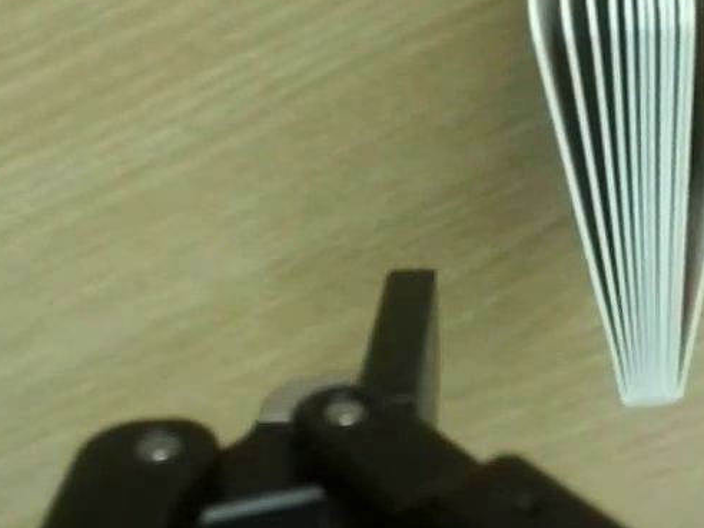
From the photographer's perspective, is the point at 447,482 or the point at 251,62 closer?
the point at 447,482

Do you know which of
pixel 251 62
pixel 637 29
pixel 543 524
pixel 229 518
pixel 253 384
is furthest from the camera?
pixel 253 384

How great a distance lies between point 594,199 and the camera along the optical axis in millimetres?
199

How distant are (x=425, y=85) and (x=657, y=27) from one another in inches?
4.98

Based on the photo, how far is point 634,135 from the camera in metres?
0.192

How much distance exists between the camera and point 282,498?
0.380 feet

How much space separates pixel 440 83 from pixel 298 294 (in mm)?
89

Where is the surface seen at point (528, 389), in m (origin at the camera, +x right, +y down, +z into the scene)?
(0.060, 0.043, 0.355)

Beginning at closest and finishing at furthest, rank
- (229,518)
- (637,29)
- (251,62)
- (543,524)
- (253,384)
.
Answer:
1. (543,524)
2. (229,518)
3. (637,29)
4. (251,62)
5. (253,384)

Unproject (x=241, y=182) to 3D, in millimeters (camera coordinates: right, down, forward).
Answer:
(-33, -26, 334)

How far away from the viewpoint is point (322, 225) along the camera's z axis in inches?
13.27

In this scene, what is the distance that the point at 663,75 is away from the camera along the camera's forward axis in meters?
0.186

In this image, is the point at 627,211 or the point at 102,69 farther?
the point at 102,69

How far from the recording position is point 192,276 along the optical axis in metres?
0.356

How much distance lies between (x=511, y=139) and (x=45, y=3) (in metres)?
0.139

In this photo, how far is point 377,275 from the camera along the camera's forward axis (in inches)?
13.49

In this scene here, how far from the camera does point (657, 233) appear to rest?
0.199 m

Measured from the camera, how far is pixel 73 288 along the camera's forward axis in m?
0.367

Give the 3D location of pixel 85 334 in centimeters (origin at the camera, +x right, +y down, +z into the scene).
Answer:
(-8.7, 2.3, 37.6)

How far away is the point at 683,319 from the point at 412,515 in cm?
13.7

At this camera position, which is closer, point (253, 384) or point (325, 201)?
point (325, 201)

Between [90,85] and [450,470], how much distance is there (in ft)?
0.821

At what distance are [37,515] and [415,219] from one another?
0.197 meters
